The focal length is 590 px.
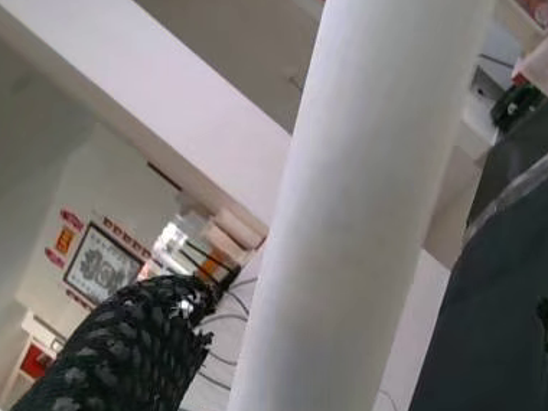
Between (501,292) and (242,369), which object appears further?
(501,292)

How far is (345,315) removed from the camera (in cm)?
9.0

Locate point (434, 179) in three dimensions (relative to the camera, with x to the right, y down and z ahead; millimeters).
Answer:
(25, -4, 90)

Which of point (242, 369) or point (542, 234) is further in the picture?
point (542, 234)

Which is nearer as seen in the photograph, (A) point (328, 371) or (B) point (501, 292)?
(A) point (328, 371)

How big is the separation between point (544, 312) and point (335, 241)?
3.7 cm

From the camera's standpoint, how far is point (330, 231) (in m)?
0.09

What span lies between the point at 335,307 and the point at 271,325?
1.2cm

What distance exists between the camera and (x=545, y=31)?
0.95 meters

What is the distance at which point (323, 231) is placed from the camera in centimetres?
8.8

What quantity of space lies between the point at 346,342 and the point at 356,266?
1.3cm

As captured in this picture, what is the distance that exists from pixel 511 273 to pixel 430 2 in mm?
392

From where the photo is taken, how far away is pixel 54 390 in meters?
0.07

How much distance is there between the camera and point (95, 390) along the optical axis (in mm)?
67

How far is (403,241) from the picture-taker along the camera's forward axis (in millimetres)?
89

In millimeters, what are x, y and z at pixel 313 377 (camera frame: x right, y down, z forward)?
(6, 28, 92)

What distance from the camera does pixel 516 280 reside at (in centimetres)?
41.6

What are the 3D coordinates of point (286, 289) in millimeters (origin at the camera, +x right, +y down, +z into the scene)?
(2, 13, 93)

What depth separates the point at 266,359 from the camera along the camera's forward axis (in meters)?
0.10

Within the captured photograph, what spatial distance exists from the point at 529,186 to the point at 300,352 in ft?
1.63

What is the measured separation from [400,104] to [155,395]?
0.174ft
